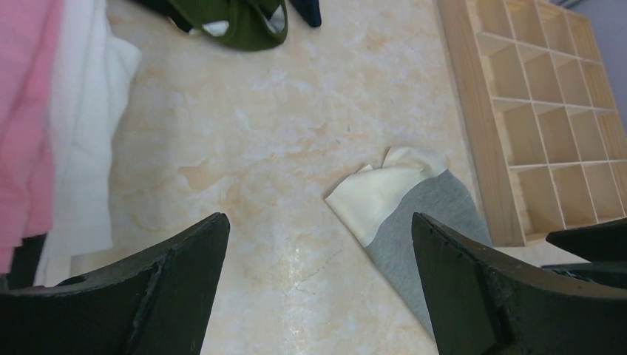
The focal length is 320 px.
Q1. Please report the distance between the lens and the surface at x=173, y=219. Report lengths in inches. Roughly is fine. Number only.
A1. 11

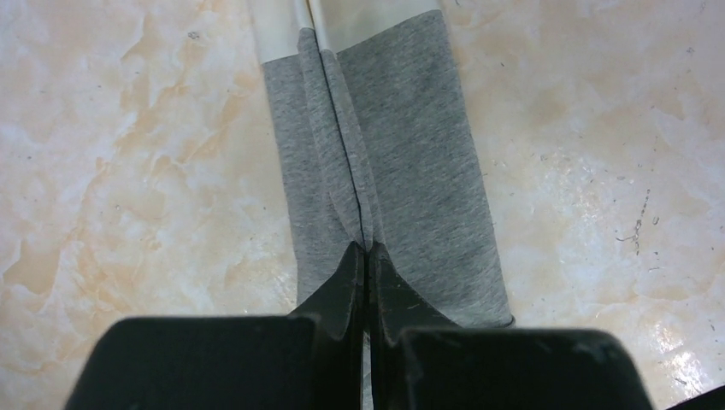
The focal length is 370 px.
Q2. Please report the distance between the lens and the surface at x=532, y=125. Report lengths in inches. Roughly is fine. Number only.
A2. 7

